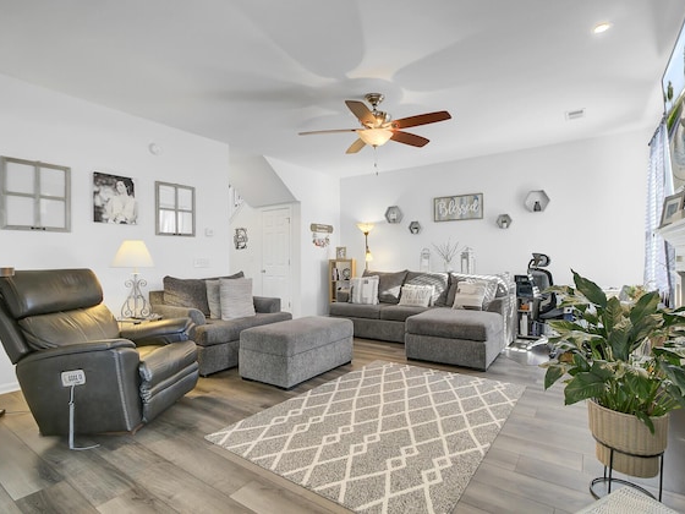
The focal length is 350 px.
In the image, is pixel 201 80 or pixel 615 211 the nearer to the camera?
pixel 201 80

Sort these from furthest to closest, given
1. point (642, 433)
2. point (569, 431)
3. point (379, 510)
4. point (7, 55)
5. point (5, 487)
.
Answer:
1. point (7, 55)
2. point (569, 431)
3. point (5, 487)
4. point (379, 510)
5. point (642, 433)

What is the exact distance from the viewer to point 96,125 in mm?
3763

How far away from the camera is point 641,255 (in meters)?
4.27

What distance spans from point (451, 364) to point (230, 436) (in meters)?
2.28

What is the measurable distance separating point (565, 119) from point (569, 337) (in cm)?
357

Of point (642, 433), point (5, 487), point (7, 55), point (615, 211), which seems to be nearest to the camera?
point (642, 433)

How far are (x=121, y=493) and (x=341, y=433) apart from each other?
1169 millimetres

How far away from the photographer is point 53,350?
85.9 inches

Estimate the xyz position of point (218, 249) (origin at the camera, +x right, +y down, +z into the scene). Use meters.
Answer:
(-1.69, -0.11, 4.91)

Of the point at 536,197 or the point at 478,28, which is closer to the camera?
the point at 478,28

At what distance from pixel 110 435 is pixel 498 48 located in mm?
3827

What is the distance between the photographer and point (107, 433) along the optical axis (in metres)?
2.37

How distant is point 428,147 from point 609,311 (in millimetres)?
3994

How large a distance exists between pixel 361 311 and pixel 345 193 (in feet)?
9.39

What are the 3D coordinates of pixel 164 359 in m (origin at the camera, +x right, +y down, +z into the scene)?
(-1.23, 0.71, 2.51)

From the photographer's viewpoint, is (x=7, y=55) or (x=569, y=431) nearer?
(x=569, y=431)

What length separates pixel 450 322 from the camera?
358 centimetres

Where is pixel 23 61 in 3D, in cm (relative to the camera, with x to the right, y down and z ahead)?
(-255, -157, 296)

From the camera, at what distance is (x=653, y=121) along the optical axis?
3.98 meters

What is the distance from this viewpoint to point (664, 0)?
6.68ft

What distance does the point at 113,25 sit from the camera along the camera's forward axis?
2443 mm

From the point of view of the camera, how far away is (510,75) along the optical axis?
2.98 meters
